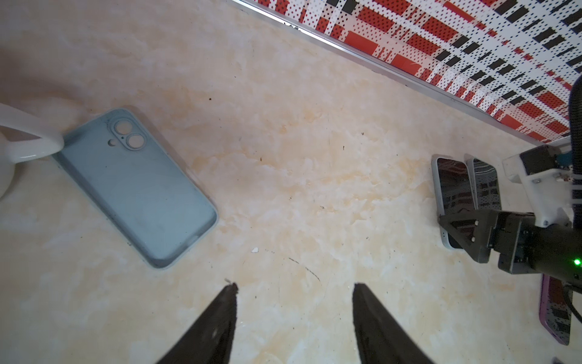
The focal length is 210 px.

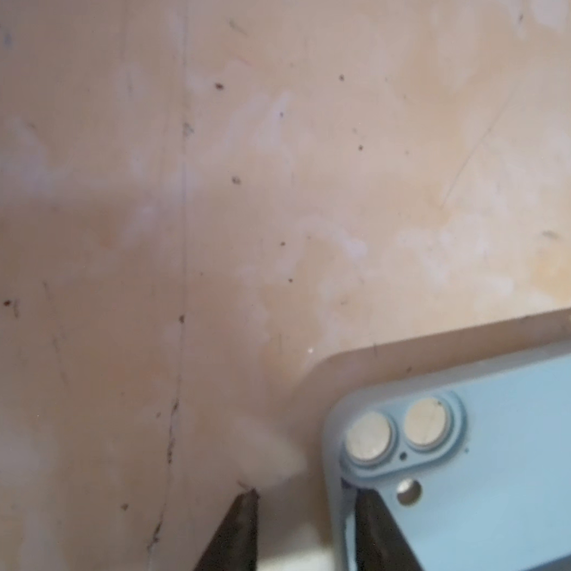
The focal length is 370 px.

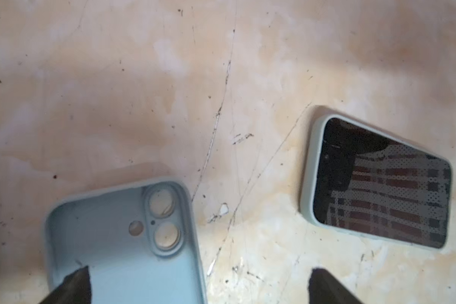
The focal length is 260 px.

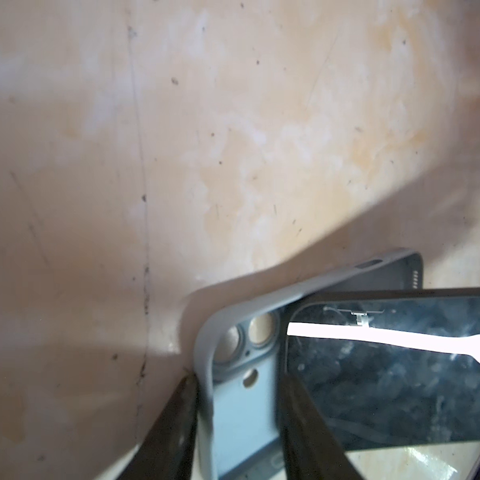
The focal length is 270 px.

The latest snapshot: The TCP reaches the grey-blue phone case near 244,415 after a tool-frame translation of 0.3 cm to the right, 2.2 cm down and 0.6 cm forward.
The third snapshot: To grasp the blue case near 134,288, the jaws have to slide left.
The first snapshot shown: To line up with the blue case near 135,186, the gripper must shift left.
